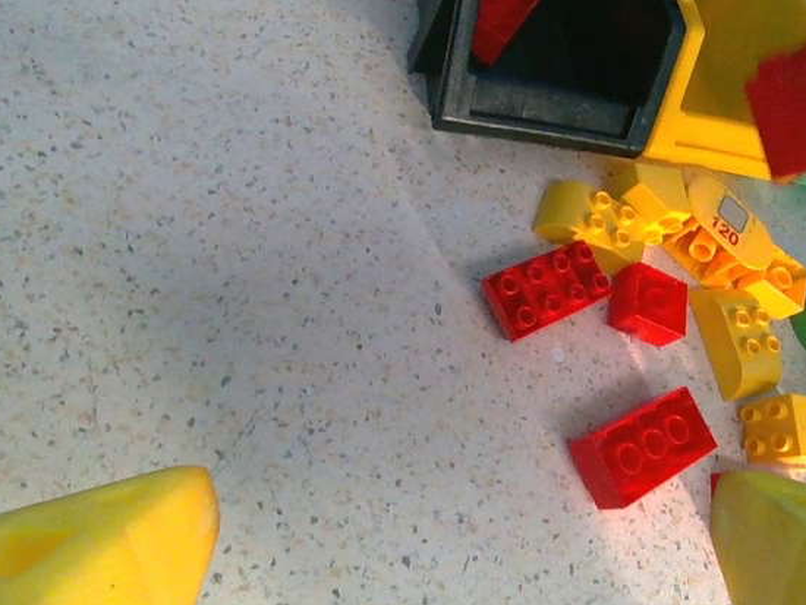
Q1. Which thirds line would the black bin seen at (557, 71) have to cross the centre of the frame to reach: right or left?
A1. Left

Q2. Which side of the frame should the arm head for if it wants to touch the black bin seen at (557, 71): left or right?
A2. Right

